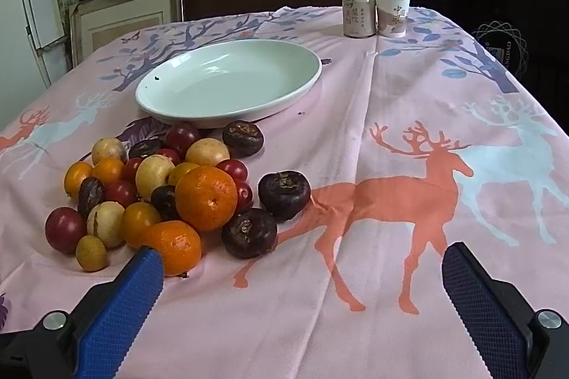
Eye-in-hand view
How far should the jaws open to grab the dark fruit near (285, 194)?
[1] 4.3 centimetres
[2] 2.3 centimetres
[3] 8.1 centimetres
[1]
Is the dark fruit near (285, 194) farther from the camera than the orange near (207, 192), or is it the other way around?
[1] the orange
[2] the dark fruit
[2]
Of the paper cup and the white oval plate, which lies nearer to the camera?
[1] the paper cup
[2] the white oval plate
[2]
